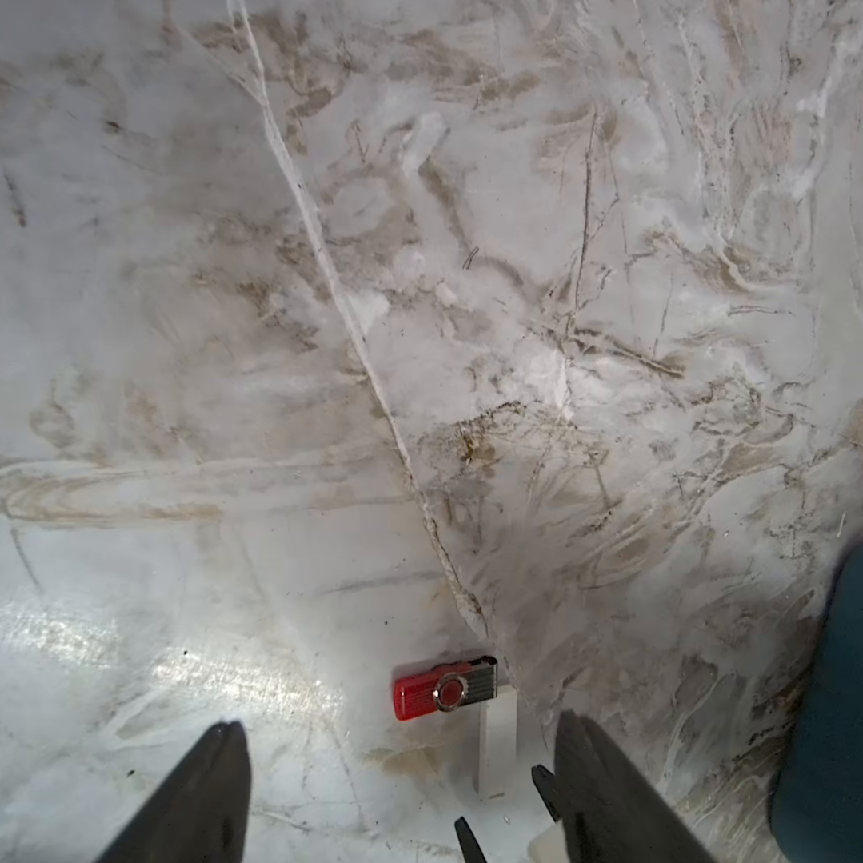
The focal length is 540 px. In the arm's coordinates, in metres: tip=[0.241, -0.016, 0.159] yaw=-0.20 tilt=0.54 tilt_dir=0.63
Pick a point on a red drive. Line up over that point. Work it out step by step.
Red drive: at (458, 685)
Where the gripper would land: (275, 538)
Offset right in the image ≈ 0.084 m
Offset up in the image ≈ -0.073 m
Image right, in the arm's axes = (cos(yaw), sin(yaw)) = (cos(-0.20), sin(-0.20)) = (0.980, -0.199)
Image up, in the arm's axes = (-sin(yaw), cos(yaw)) = (0.199, 0.980)
Move = offset right × image right + offset up × image up = 0.084 × (0.980, -0.199) + (-0.073) × (0.199, 0.980) = (0.068, -0.088) m
New position = tip + move = (0.241, -0.016) + (0.068, -0.088) = (0.309, -0.104) m
Length of the move = √(0.068² + (-0.088)²) = 0.111 m
Lined up already (within 0.02 m)? 0.111 ≥ 0.02, so no
